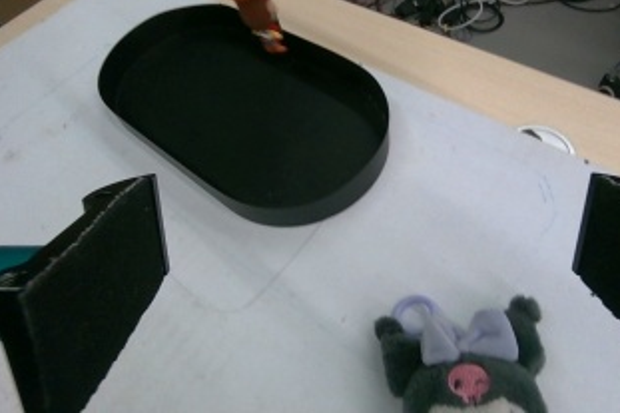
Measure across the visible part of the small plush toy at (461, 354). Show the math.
True span ≈ 8.0 cm
Edge pixels: (383, 354), (543, 354)
Span in pixels = 543 - 383 = 160 px
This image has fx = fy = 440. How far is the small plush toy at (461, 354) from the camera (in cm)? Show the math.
Depth = focal length · true span / span in pixels = 440 · 8.0 / 160 = 22.0 cm
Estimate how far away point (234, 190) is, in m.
0.34
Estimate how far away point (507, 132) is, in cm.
33.1
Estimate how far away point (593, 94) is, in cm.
36.3
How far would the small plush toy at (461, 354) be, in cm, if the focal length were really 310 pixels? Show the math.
Depth = focal length · true span / span in pixels = 310 · 8.0 / 160 = 15.5 cm
